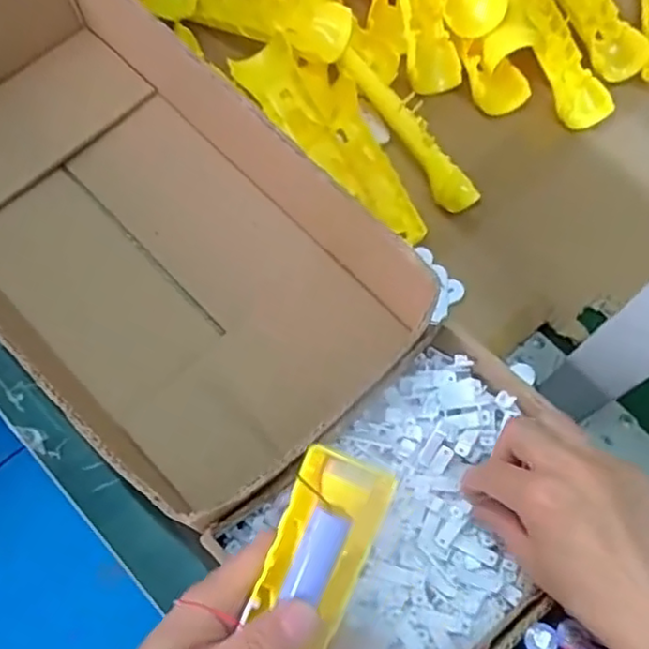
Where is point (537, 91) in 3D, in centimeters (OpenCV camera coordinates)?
(18.5, -19.9, 59.4)

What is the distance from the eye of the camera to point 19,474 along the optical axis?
40.67 inches

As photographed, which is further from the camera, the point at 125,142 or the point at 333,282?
the point at 125,142

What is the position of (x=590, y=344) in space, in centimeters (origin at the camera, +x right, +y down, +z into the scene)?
(16.8, 1.5, 41.4)

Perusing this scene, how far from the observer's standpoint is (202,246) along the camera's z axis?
1.645ft

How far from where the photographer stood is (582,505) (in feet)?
1.023

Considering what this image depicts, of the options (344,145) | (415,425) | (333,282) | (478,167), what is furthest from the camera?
(478,167)

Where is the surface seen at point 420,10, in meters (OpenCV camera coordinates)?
(0.080, -0.261, 0.580)

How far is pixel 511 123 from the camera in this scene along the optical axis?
1.948ft

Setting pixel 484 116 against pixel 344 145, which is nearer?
pixel 344 145

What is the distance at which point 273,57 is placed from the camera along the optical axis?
0.541m

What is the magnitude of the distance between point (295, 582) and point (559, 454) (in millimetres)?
157

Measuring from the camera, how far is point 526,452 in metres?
0.349

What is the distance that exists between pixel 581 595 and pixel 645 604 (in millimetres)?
28

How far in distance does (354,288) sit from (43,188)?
0.267 metres

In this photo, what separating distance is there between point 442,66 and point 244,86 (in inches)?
6.94

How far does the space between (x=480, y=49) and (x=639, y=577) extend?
463 mm

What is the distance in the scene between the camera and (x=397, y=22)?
1.955 feet

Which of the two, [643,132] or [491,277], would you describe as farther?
[643,132]

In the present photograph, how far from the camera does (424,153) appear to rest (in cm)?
52.1

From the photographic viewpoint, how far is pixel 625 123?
617mm

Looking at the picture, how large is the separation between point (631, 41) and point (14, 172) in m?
0.547

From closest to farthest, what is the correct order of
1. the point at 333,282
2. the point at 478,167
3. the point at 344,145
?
the point at 333,282
the point at 344,145
the point at 478,167
